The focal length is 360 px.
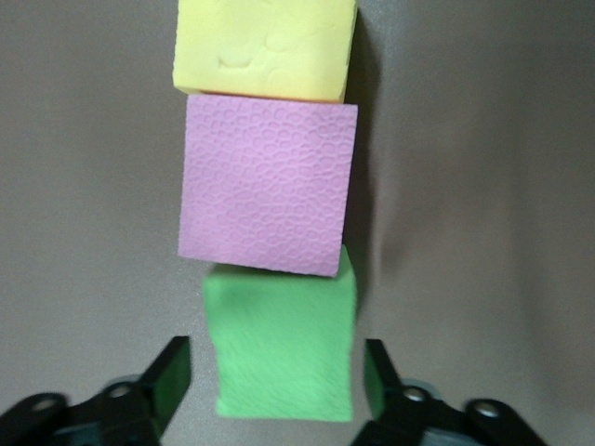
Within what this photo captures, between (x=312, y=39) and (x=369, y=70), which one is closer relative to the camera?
(x=312, y=39)

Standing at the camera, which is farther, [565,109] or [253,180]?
[565,109]

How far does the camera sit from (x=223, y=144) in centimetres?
12.8

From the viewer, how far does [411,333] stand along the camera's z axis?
0.661 feet

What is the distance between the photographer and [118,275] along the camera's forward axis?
0.200 m

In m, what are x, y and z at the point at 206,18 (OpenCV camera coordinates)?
(-0.033, -0.074, 0.126)

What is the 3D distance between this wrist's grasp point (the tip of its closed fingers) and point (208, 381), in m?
0.068

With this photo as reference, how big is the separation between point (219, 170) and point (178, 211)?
75mm

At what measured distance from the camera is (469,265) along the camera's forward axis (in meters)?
0.194

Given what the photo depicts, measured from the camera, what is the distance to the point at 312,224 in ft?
0.424

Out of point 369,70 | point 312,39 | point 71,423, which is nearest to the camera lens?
point 71,423

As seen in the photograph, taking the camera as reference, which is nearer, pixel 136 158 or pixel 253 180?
pixel 253 180

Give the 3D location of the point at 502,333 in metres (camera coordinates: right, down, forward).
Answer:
(0.113, 0.060, 0.200)

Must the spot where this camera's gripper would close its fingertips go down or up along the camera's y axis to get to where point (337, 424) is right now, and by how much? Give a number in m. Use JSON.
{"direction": "down", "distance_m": 0.055}

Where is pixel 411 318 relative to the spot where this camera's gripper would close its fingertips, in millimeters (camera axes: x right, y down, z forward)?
(72, -11, 36)

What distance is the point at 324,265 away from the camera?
0.431 ft

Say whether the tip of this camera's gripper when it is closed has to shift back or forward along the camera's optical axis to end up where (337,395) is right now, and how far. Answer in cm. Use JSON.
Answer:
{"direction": "back", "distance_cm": 2.2}

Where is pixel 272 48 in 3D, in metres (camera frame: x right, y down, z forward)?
(-0.010, -0.063, 0.127)

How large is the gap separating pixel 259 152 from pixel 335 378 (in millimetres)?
91

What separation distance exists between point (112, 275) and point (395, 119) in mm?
174

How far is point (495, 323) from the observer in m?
0.200

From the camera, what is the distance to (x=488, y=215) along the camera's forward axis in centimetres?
19.0

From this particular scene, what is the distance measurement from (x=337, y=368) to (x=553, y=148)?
0.513ft

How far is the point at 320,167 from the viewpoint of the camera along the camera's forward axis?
0.126 metres

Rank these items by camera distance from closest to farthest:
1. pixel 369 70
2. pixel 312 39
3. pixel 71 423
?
pixel 71 423 < pixel 312 39 < pixel 369 70

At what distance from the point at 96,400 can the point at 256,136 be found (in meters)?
0.097

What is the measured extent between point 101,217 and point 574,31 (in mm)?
258
